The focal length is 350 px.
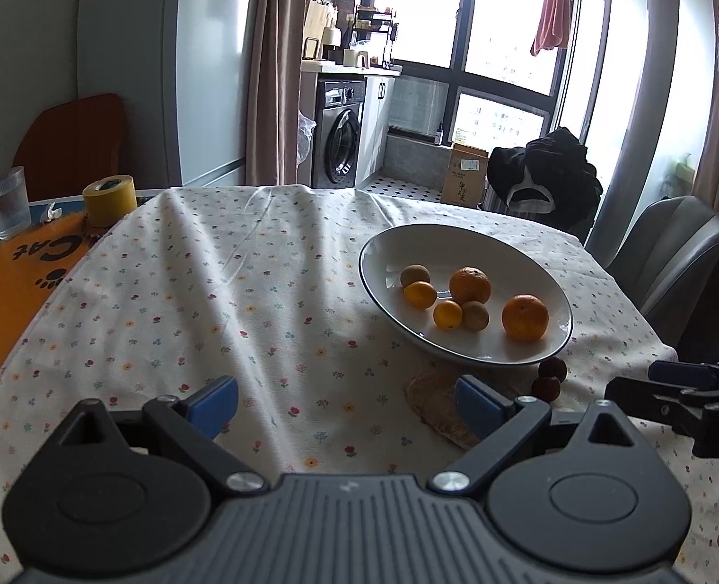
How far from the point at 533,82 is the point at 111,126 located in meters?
2.710

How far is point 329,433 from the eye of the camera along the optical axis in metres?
0.211

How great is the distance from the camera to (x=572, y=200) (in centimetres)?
104.1

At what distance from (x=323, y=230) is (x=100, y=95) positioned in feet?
3.146

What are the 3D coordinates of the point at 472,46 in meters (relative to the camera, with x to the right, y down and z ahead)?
(0.884, -1.878, 2.107)

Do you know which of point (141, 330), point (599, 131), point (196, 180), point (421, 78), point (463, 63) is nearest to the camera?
point (141, 330)

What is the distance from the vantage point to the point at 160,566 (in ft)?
0.110

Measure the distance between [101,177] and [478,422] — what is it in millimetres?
1041

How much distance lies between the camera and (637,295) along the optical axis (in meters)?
0.937

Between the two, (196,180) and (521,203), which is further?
(521,203)

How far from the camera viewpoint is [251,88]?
39.14 inches

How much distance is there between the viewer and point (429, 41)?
2.235 meters

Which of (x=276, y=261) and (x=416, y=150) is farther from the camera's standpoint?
(x=416, y=150)

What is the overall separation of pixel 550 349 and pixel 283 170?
3.981 ft

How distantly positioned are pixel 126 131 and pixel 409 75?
2.329 meters

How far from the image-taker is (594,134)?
1416 millimetres

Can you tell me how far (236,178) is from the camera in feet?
3.678

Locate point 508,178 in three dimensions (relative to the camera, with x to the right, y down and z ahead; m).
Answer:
(0.538, -0.408, 1.142)

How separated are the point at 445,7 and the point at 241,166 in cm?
226.7

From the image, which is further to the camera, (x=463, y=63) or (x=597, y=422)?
(x=463, y=63)

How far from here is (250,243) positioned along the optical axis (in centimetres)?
37.9

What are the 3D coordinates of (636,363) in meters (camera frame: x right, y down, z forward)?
(0.299, 0.076, 0.285)

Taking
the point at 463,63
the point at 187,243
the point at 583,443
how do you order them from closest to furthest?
the point at 583,443 → the point at 187,243 → the point at 463,63
